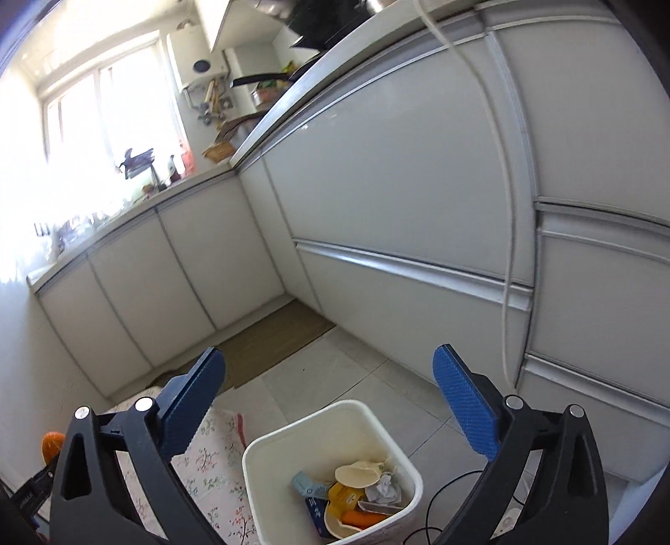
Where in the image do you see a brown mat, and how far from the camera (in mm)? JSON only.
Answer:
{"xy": [272, 344], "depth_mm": 1062}

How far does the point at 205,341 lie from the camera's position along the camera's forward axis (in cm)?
114.0

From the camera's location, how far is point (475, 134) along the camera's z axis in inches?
8.74

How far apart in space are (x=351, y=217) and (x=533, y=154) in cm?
37.5

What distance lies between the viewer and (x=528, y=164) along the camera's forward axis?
0.614 feet

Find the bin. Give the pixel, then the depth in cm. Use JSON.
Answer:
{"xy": [293, 432], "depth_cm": 37.5}

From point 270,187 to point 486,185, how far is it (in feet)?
2.260

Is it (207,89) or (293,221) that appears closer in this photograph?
(293,221)

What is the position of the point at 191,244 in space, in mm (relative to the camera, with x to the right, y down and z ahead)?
(-607, -146, 1014)

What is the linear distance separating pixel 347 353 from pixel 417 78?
0.824 metres

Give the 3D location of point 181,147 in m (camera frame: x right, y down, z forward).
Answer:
(-0.991, -0.865, 1.353)

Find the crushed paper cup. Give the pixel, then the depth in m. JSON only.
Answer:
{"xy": [360, 472], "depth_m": 0.385}

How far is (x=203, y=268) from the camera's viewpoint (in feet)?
3.484

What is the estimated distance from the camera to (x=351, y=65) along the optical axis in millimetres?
281

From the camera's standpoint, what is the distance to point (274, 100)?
3.870ft

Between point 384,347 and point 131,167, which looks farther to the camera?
point 131,167

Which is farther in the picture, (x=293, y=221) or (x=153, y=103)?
(x=153, y=103)

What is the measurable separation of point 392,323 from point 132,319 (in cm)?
109.4

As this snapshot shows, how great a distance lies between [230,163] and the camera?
3.307ft

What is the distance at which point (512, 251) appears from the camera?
0.787 feet
